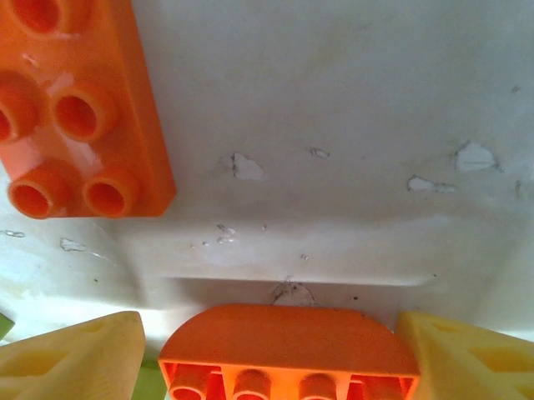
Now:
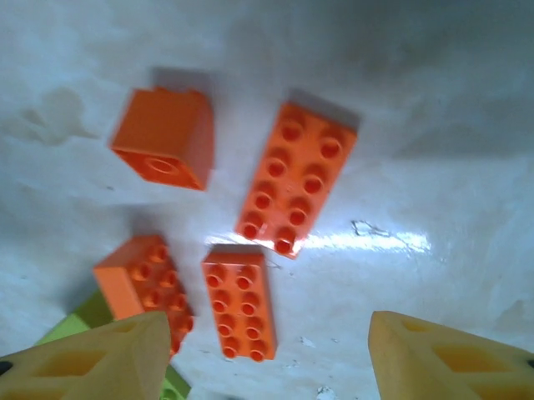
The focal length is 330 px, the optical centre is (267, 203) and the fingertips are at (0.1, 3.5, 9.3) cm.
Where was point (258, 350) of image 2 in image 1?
[112, 179]
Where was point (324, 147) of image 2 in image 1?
out of view
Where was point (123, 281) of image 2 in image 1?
out of view
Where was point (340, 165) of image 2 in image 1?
out of view
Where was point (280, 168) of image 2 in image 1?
out of view
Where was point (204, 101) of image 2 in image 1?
out of view
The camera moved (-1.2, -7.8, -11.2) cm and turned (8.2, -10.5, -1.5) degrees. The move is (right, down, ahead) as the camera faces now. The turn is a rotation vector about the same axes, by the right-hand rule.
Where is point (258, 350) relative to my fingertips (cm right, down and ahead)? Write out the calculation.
Same point in image 1: (112, 179)
Lens distortion: small
Without the rotation = (112, 179) rotated by (-8.2, 10.5, 1.5) degrees = (181, 223)
Disparity in y = 223 − 350 = -127 px
Pixels from centre = 223 − 203 = 20 px
Depth = (focal length × move down − pixels from centre × move ahead) ÷ disparity = (330 × (-7.8) − 20 × (-11.2)) ÷ (-127) = (-2574 − (-224)) ÷ (-127) = -2350 ÷ (-127) = 18.5 cm
Right of the camera = (x − centre x) × depth ÷ focal length = (258 − 267) × 18.5 ÷ 330 = -0.5 cm
Down from the camera = (y − centre y) × depth ÷ focal length = (350 − 203) × 18.5 ÷ 330 = 8.2 cm
From the fingertips = (right, down, depth) − fingertips = (-0.5, 8.2, 18.5) − (0.1, 3.5, 9.3) = (-0.6, 4.7, 9.2) cm
Between the fingers? no
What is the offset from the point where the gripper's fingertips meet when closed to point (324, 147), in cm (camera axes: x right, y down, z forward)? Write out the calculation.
Same point in image 1: out of view, so can't triangulate
Estimated depth ≈ 12.6 cm
Right of the camera = (x − centre x) × depth ÷ focal length = (324 − 267) × 12.6 ÷ 330 = 2.2 cm
Down from the camera = (y − centre y) × depth ÷ focal length = (147 − 203) × 12.6 ÷ 330 = -2.1 cm
From the fingertips = (right, down, depth) − fingertips = (2.2, -2.1, 12.6) − (0.1, 3.5, 9.3) = (2.1, -5.6, 3.3) cm
Between the fingers? no
